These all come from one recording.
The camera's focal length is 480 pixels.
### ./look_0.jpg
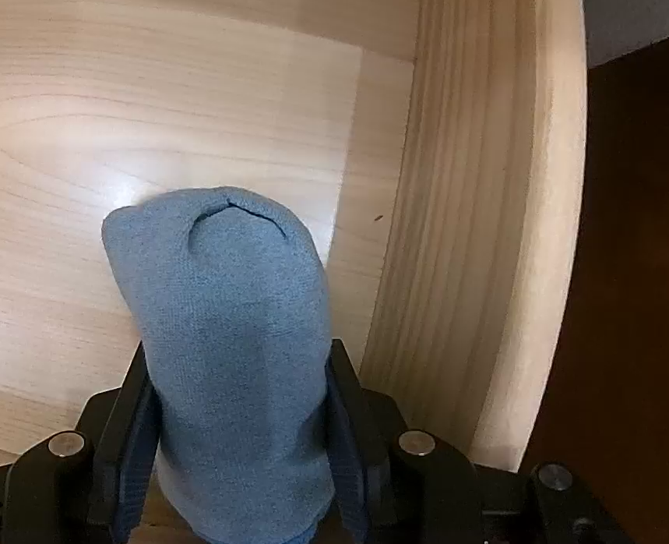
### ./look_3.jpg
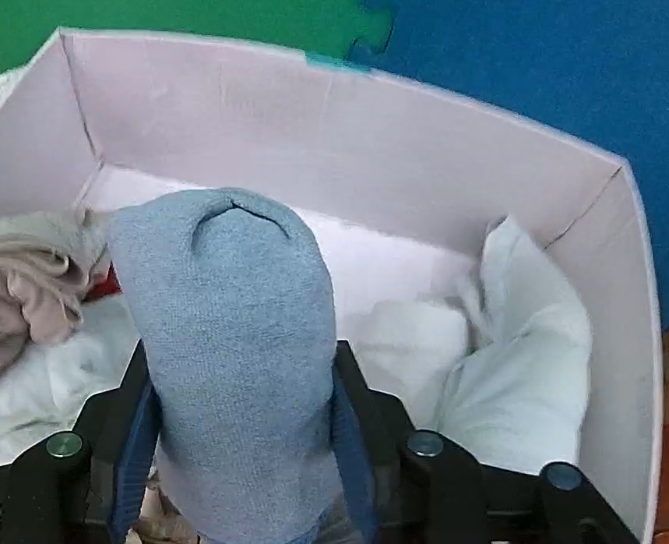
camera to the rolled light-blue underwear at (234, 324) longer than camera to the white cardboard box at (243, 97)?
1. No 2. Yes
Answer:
1
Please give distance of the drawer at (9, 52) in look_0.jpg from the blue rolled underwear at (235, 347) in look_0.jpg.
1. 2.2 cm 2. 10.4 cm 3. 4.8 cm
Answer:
2
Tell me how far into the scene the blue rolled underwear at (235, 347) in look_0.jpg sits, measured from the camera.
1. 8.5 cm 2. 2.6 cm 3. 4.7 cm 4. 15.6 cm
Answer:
1
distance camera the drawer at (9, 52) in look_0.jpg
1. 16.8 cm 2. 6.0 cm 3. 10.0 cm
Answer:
3
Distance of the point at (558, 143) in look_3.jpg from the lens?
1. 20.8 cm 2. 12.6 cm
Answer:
1
